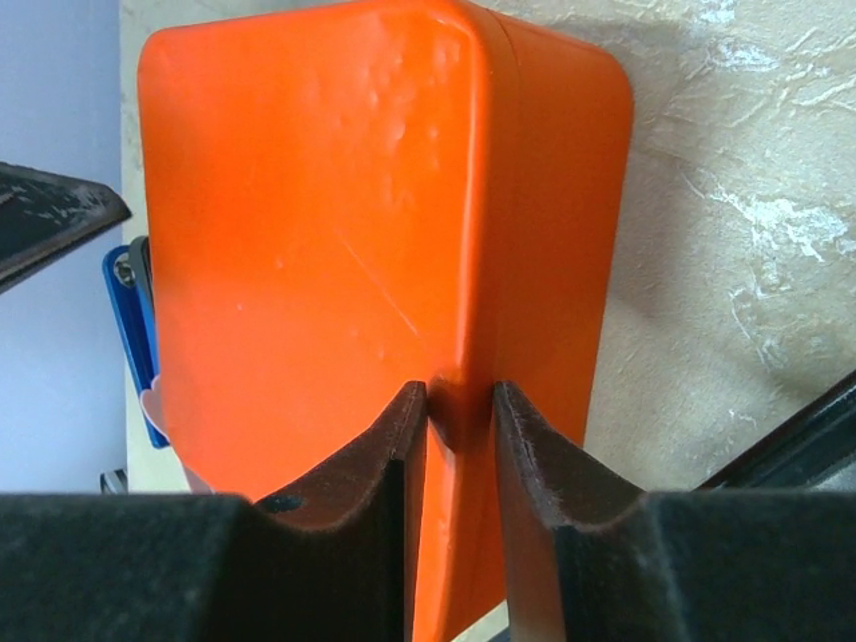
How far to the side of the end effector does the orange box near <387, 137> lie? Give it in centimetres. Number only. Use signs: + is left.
+1.8
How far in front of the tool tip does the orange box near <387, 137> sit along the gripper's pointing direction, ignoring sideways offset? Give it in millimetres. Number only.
43
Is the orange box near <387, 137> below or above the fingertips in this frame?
above
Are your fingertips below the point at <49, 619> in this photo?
no
